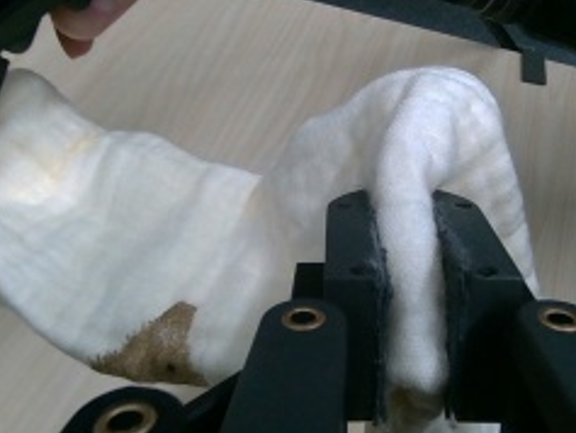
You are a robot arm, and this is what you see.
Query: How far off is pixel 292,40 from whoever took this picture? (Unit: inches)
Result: 18.0 in
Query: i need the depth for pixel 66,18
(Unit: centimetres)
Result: 16.2 cm
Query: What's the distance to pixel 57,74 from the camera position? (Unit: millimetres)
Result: 429 mm
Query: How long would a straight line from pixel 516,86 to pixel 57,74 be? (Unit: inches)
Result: 14.6 in
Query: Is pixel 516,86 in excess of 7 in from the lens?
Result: yes
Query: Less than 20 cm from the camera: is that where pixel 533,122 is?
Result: no
